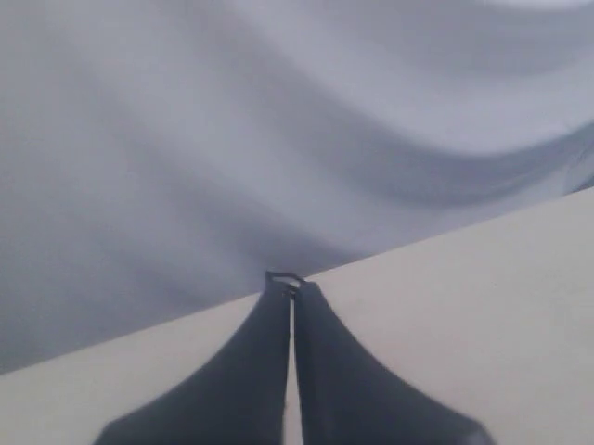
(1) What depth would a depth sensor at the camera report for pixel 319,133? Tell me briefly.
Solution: The distance from the camera to pixel 319,133 is 948 mm.
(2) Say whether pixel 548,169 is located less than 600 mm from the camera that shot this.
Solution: no
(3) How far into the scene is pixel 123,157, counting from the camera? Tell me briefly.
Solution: Pixel 123,157 sits 844 mm from the camera.
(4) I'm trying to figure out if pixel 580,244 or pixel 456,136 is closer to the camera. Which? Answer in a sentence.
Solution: In the comparison between pixel 580,244 and pixel 456,136, the closer to the camera is pixel 580,244.
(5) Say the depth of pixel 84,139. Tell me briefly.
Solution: The image puts pixel 84,139 at a depth of 812 mm.
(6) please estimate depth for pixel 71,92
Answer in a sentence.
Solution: From where the picture was taken, pixel 71,92 is about 779 mm away.
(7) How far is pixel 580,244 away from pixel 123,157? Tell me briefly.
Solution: As the crow flies, pixel 580,244 to pixel 123,157 is 799 mm.
